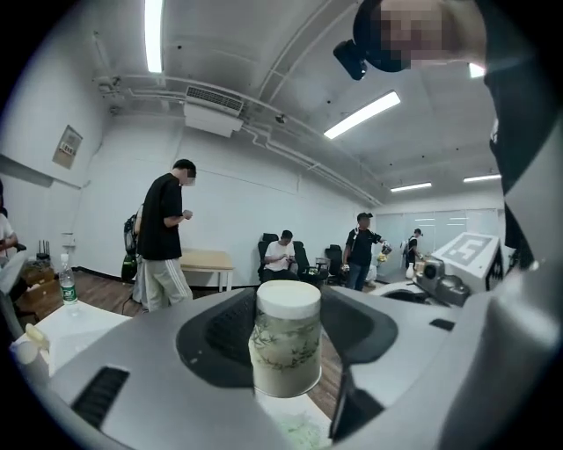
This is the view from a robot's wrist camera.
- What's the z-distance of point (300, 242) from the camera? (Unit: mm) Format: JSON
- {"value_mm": 3114}
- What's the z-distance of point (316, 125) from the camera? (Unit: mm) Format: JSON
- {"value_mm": 2565}
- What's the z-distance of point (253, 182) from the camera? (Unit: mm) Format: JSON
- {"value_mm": 2608}
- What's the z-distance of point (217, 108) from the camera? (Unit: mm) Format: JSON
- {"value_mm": 1534}
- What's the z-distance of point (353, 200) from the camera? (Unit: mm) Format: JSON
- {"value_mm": 4416}
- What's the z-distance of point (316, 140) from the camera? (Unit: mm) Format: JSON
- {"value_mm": 2756}
